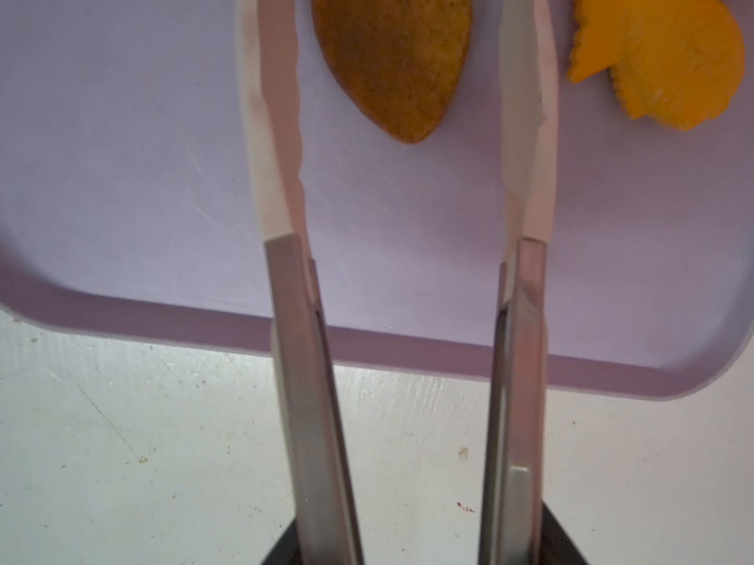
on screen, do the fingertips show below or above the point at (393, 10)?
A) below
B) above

A

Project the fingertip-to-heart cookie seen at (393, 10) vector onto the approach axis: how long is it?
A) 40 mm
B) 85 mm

B

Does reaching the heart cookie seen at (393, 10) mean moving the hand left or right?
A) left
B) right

A

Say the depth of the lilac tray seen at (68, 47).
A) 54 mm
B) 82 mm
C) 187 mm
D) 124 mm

D

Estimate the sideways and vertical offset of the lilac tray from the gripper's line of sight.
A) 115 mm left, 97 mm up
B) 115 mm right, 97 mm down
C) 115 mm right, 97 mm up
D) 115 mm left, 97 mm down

A

